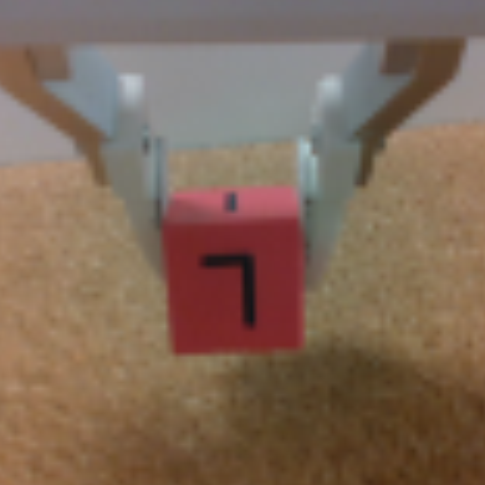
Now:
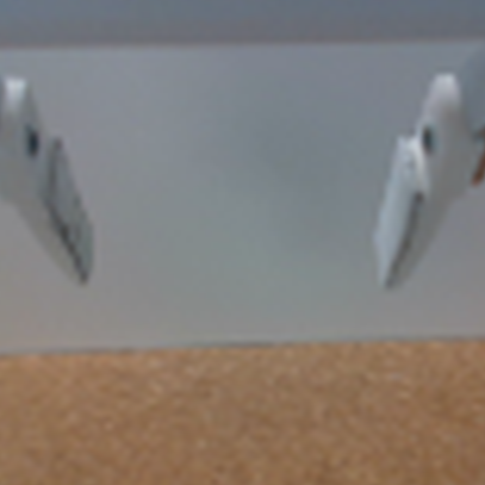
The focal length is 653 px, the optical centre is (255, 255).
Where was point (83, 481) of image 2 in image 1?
out of view
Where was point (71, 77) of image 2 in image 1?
out of view
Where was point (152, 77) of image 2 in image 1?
out of view
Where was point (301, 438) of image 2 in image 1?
[7, 240]
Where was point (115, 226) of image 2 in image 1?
out of view
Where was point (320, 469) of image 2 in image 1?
[21, 265]
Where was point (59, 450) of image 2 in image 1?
out of view
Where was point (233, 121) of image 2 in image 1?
out of view
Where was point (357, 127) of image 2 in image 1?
out of view
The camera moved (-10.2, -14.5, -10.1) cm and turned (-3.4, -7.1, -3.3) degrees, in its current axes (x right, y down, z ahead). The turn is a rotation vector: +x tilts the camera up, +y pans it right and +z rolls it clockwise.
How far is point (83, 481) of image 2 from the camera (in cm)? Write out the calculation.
Match in image 1: out of view, so can't triangulate
Depth by eye: about 40.2 cm
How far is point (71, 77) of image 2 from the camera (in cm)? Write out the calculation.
Match in image 1: out of view, so can't triangulate
Depth by eye: about 38.2 cm
